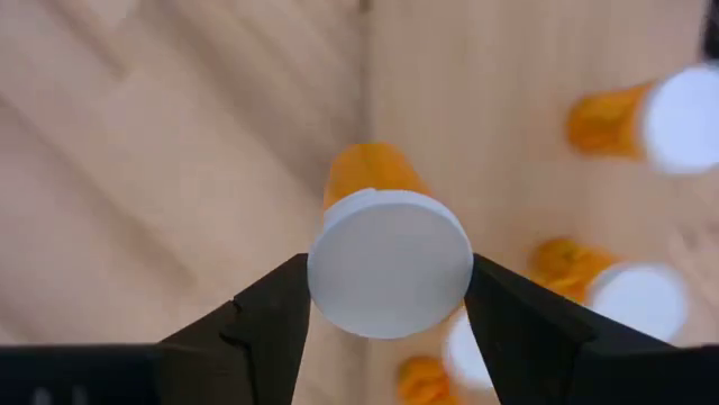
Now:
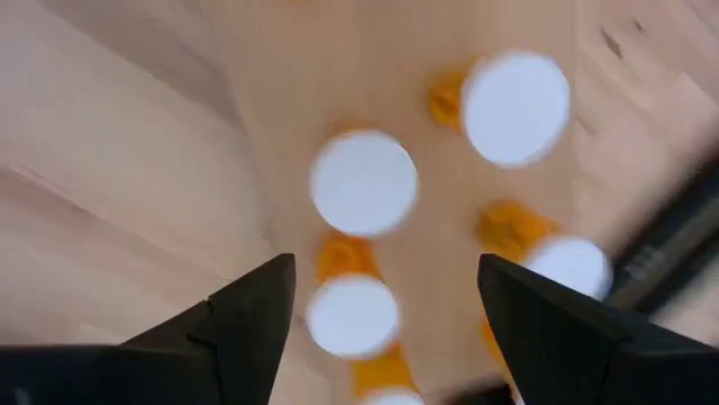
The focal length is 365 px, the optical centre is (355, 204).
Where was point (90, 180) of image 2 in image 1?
[225, 250]
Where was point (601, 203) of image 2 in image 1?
hidden
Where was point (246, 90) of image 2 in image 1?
hidden
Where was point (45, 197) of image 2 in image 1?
[183, 255]
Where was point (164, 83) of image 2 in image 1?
[315, 188]
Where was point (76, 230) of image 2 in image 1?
[196, 289]
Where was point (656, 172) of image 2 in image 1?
out of view
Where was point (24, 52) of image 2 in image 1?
[220, 144]
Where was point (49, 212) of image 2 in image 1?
[181, 268]
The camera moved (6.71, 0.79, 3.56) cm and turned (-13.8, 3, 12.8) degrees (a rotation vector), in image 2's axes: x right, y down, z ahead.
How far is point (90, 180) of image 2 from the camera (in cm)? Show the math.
Same point in image 1: (225, 250)
Lens distortion: small
Corrected for the turn = (225, 250) rotated by (13.8, -3, -12.8) degrees = (208, 193)
Shift in x = 208 - 90 = 118 px
Pixels from centre = 208 - 355 = -147 px
Depth = (focal length * move right - pixels from centre * move ahead) / shift = (365 * 6.71 - (-147) * 3.56) / 118 = (2449.15 - (-523.32)) / 118 = 2972.47 / 118 = 25.2 cm
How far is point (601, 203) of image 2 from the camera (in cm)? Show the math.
Same point in image 1: hidden, so can't triangulate
Depth ≈ 30.1 cm
